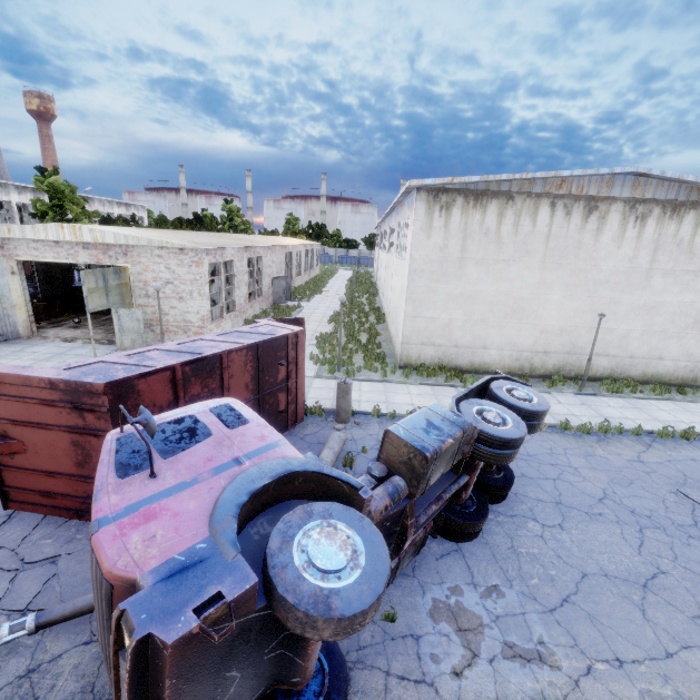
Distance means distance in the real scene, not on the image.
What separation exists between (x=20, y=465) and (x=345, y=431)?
299 inches

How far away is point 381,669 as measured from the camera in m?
4.98

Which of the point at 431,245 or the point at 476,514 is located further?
the point at 431,245

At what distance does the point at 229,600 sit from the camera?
9.71ft

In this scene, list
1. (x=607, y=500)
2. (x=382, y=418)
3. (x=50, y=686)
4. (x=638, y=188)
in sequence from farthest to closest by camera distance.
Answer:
(x=638, y=188) > (x=382, y=418) > (x=607, y=500) > (x=50, y=686)

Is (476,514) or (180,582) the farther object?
(476,514)

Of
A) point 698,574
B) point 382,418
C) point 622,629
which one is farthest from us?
point 382,418

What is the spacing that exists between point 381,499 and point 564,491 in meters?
6.66

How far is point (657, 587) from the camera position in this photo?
6468 mm

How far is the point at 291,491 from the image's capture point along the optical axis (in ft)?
14.7

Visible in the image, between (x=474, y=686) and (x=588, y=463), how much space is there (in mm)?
7517

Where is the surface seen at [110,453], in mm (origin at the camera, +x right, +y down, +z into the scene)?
(-2769, 1197, 4120)

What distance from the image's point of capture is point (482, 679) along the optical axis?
4933mm

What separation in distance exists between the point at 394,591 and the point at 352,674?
4.79 feet

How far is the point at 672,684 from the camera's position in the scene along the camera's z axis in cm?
499

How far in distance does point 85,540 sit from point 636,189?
68.3ft

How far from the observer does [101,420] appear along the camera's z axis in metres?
6.40

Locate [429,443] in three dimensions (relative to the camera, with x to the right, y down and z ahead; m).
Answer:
(1.15, 1.36, 5.16)

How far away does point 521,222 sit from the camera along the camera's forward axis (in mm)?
14866

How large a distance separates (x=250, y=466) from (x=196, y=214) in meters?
59.4

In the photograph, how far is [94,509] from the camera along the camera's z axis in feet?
11.4

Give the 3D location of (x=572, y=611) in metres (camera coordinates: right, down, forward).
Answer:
(3.73, 4.38, 5.94)
